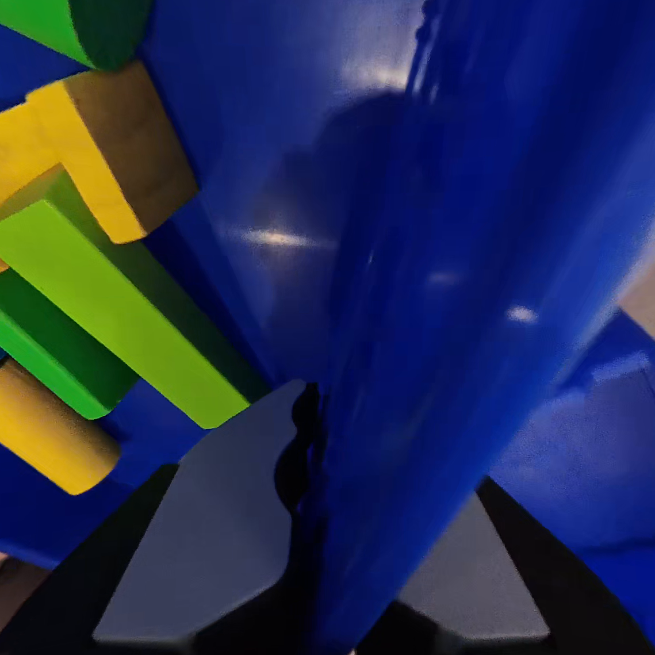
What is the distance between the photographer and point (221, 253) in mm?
144

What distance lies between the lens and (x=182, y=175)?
0.128 meters

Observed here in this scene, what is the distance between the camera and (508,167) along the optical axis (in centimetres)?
4.6

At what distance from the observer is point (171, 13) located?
0.115 meters

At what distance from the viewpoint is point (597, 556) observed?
0.320 m

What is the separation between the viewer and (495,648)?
0.056 metres

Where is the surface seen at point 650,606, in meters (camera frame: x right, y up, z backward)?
(0.211, -0.181, -0.270)

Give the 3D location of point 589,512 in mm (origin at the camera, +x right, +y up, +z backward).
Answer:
(187, -133, -310)

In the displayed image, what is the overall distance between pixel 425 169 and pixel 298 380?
66mm

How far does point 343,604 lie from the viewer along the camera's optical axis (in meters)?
0.056

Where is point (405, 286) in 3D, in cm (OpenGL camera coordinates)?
(1.1, 0.5, -6.9)

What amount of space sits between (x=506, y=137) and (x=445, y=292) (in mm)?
15

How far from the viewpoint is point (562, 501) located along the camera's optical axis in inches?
12.34

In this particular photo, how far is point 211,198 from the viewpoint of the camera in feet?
0.446
